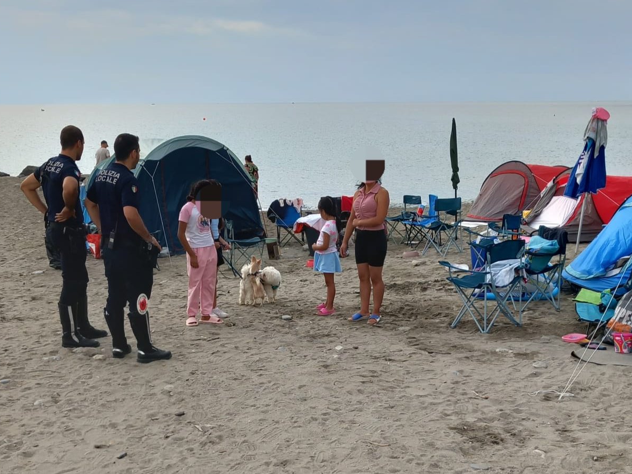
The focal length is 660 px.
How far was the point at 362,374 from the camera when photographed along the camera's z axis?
17.2ft

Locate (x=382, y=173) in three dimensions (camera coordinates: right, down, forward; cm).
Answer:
(66, -63, 657)

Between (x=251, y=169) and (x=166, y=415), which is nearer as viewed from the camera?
(x=166, y=415)

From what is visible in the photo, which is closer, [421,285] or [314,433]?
[314,433]

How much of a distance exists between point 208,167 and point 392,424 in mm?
7655

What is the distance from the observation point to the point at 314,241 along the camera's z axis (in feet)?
35.1

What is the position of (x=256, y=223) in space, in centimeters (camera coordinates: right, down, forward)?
(-107, -25, 1178)

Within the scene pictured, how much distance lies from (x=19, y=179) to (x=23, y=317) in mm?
19945

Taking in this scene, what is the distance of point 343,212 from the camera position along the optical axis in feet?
37.5

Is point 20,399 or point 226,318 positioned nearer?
point 20,399

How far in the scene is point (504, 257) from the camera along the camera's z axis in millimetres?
7026

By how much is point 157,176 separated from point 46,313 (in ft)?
13.6

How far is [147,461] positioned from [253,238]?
6.39 m

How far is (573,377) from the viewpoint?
16.5ft

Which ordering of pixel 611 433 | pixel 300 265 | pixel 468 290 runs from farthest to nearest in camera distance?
1. pixel 300 265
2. pixel 468 290
3. pixel 611 433

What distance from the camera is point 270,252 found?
10.8 metres

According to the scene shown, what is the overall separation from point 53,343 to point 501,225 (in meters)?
7.27

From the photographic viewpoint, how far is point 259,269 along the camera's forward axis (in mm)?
7643

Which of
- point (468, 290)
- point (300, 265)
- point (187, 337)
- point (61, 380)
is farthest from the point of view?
point (300, 265)

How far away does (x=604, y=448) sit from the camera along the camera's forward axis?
3.91 metres

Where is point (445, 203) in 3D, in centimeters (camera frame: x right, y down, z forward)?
(226, -59, 1170)

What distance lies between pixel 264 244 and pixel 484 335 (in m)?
5.67

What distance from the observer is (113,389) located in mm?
4848
